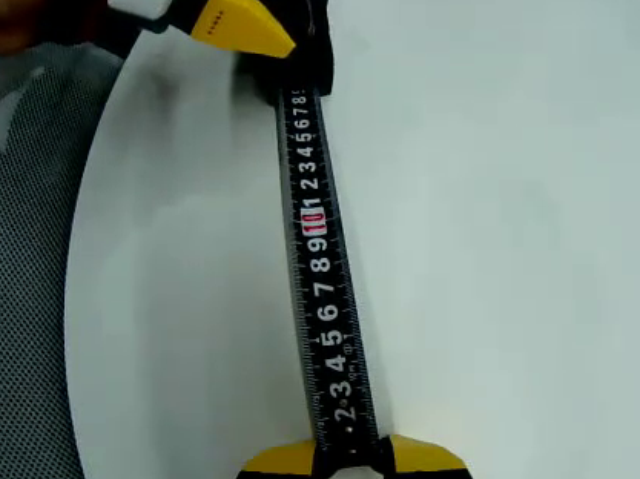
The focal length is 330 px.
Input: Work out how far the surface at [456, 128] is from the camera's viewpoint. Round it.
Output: 0.17 m
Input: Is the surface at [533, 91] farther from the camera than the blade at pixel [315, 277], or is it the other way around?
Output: The surface at [533, 91]
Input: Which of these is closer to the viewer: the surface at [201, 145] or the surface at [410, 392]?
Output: The surface at [410, 392]
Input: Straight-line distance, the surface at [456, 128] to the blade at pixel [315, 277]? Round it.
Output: 0.12 m
